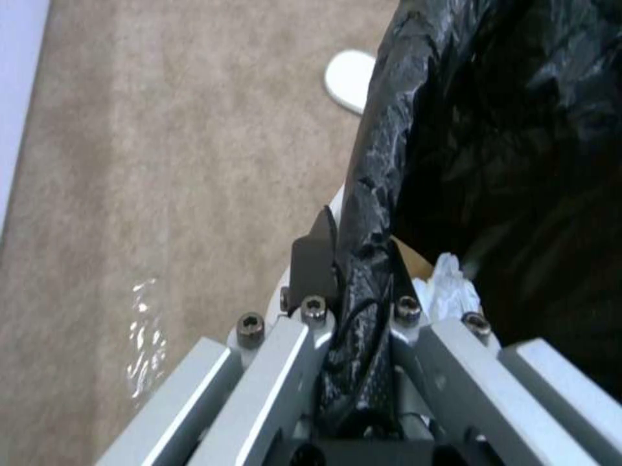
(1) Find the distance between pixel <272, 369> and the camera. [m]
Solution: 0.08
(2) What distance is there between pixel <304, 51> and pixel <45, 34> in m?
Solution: 0.58
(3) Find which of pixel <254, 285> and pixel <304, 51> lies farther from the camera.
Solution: pixel <304, 51>
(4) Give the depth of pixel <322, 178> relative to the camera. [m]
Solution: 0.64
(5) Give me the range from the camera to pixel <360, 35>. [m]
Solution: 0.87
